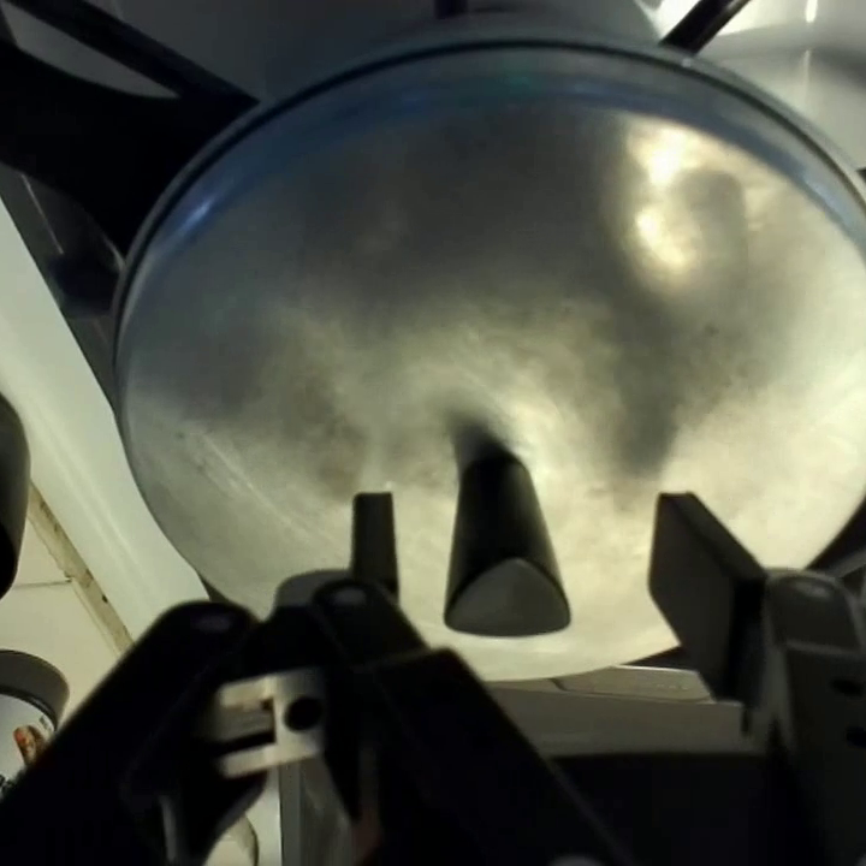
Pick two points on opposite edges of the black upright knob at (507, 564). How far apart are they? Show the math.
Real size ~ 3.5 cm
Edge pixels: (507, 454), (507, 636)
Size in the image = 636 - 454 = 182 px
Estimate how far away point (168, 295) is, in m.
0.158
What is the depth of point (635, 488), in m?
0.178
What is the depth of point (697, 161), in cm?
13.4
